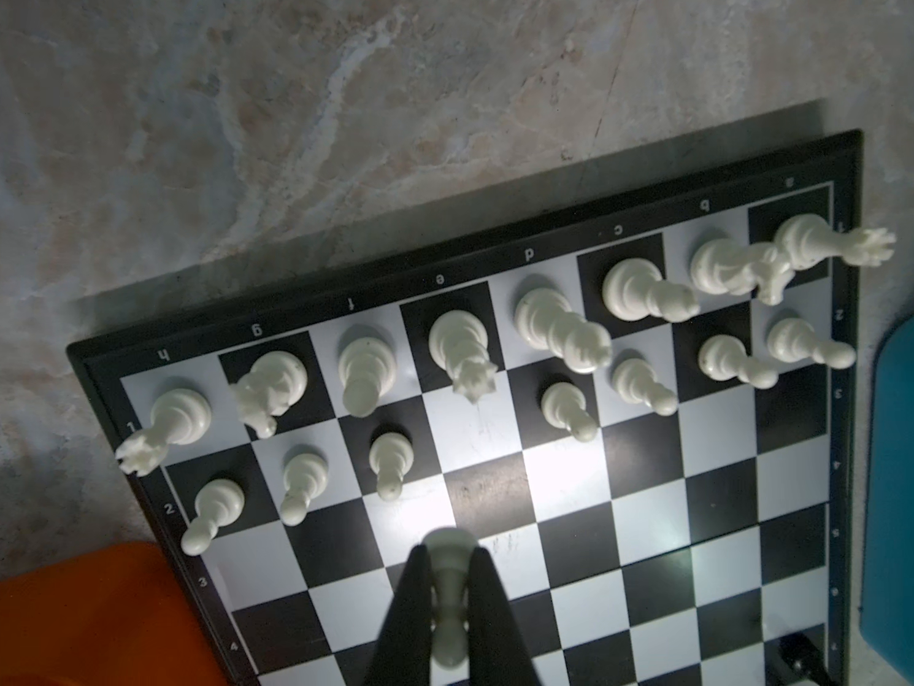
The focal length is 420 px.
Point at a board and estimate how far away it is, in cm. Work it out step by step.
Position in the image: (653, 523)
Opposite edges: (183, 586), (852, 405)
Size in the image = sqrt((852 - 183)^2 + (586 - 405)^2) = 693 px
Physical size: about 27.6 cm
Depth = focal length * physical size / size in the image = 420 * 27.6 / 693 = 16.7 cm
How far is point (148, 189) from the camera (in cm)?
14.2
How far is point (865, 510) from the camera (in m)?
0.206
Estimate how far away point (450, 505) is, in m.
0.162
